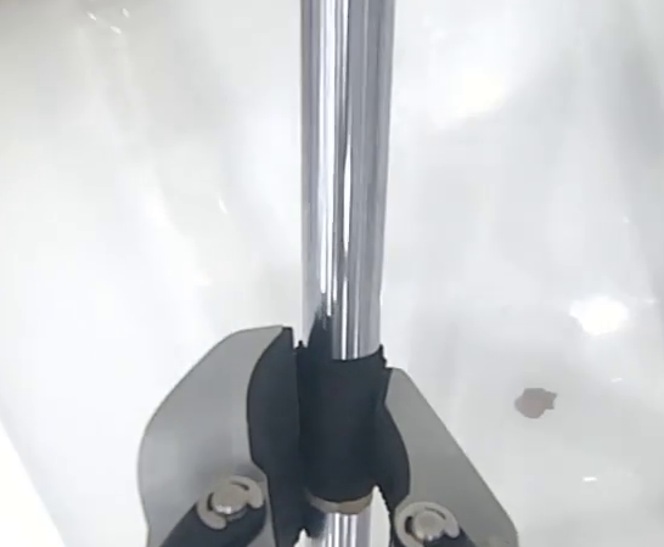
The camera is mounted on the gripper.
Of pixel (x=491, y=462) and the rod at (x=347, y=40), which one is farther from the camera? pixel (x=491, y=462)
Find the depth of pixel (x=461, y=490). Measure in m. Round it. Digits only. 0.10
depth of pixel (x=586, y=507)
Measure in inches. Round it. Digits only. 8
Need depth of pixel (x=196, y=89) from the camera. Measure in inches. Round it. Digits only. 8
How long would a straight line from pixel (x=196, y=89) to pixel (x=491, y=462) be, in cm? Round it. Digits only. 17
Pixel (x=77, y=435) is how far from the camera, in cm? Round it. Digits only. 22
